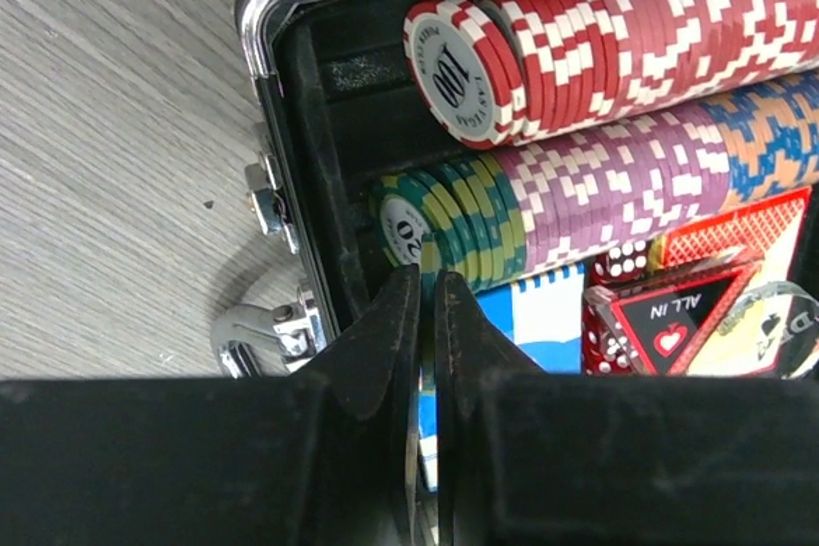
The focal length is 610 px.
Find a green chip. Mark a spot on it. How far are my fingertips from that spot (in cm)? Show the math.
Where the fingertips would meet: pixel (421, 286), depth ≈ 14.9 cm
Green chip: pixel (444, 171), depth ≈ 16.2 cm
Ahead = object depth − fingertip depth = 16.2 − 14.9 = 1.3 cm
Right of the fingertips ≈ 0.6 cm
Down from the fingertips ≈ -2.9 cm
Straight-line distance = √(ahead² + right² + down²) = √(1.3² + 0.6² + (-2.9)²) = 3.2 cm
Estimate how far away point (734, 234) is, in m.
0.220
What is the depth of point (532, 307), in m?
0.201
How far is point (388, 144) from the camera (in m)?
0.164
